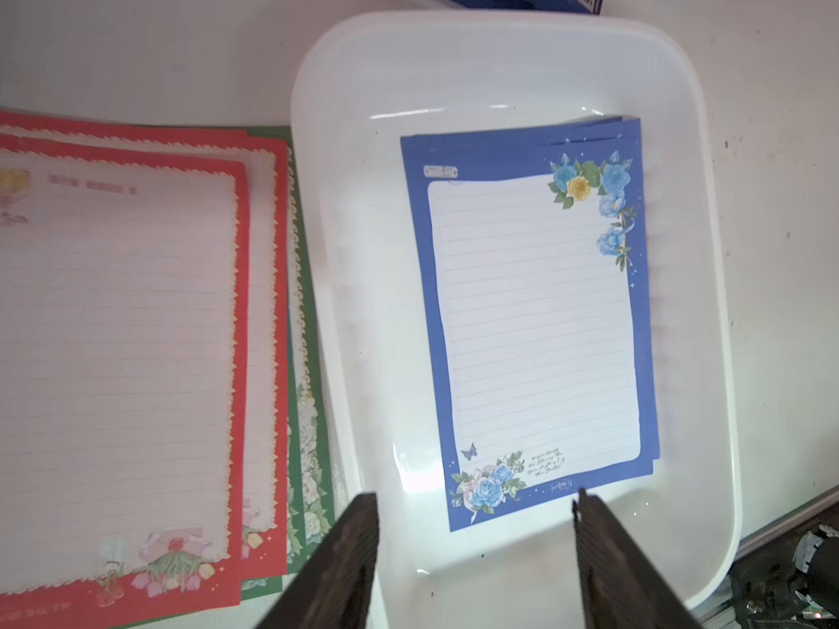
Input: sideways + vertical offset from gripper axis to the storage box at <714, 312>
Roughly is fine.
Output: right by 17cm and down by 6cm
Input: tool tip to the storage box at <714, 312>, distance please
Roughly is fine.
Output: 26cm
